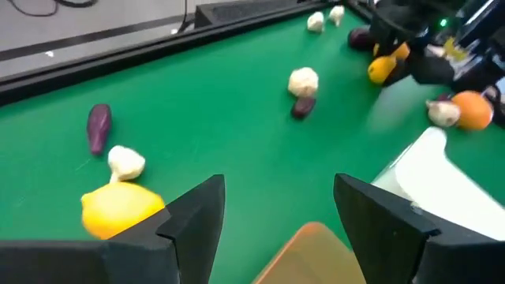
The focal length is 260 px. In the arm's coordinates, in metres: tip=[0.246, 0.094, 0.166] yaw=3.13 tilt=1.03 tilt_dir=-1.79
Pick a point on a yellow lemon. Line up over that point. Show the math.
Yellow lemon: at (121, 203)
Spot straight below the gripper: (206, 268)
Offset right in the picture ≈ -0.081 m
Offset up in the picture ≈ 0.035 m
Picture right, in the arm's axes = (cos(yaw), sin(yaw)) = (cos(3.13), sin(3.13)) = (-1.000, 0.012)
Picture up, in the arm's axes = (-sin(yaw), cos(yaw)) = (-0.012, -1.000)
Move = offset right × picture right + offset up × picture up = -0.081 × (-1.000, 0.012) + 0.035 × (-0.012, -1.000) = (0.081, -0.036) m
New position = tip + move = (0.246, 0.094) + (0.081, -0.036) = (0.327, 0.058) m
Distance to move = √(0.081² + (-0.036)²) = 0.089 m
Lined up before moving (within 0.02 m)? 0.089 ≥ 0.02, so no
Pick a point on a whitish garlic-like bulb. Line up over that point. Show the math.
Whitish garlic-like bulb: at (127, 162)
Spot straight below the gripper: (206, 268)
Offset right in the picture ≈ -0.092 m
Offset up in the picture ≈ 0.083 m
Picture right, in the arm's axes = (cos(yaw), sin(yaw)) = (cos(3.13), sin(3.13)) = (-1.000, 0.012)
Picture up, in the arm's axes = (-sin(yaw), cos(yaw)) = (-0.012, -1.000)
Move = offset right × picture right + offset up × picture up = -0.092 × (-1.000, 0.012) + 0.083 × (-0.012, -1.000) = (0.091, -0.084) m
New position = tip + move = (0.246, 0.094) + (0.091, -0.084) = (0.337, 0.010) m
Distance to move = √(0.091² + (-0.084)²) = 0.124 m
Lined up before moving (within 0.02 m)? 0.124 ≥ 0.02, so no
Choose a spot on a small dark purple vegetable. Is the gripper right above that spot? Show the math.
Small dark purple vegetable: at (304, 106)
Spot straight below the gripper: (206, 268)
Offset right in the picture ≈ 0.110 m
Offset up in the picture ≈ 0.219 m
Picture right, in the arm's axes = (cos(yaw), sin(yaw)) = (cos(3.13), sin(3.13)) = (-1.000, 0.012)
Picture up, in the arm's axes = (-sin(yaw), cos(yaw)) = (-0.012, -1.000)
Move = offset right × picture right + offset up × picture up = 0.110 × (-1.000, 0.012) + 0.219 × (-0.012, -1.000) = (-0.113, -0.218) m
New position = tip + move = (0.246, 0.094) + (-0.113, -0.218) = (0.133, -0.124) m
Distance to move = √((-0.113)² + (-0.218)²) = 0.246 m
Lined up (within 0.02 m)? 0.246 ≥ 0.02, so no
